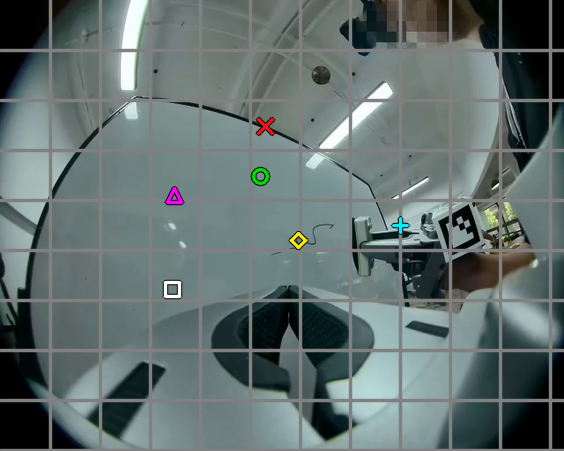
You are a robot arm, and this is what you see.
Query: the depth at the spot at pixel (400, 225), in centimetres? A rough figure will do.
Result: 382
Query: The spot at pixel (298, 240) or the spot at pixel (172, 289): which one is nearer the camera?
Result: spot at pixel (172, 289)
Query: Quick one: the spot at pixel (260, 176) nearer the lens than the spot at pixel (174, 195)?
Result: No.
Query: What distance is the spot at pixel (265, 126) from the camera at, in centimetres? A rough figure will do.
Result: 45
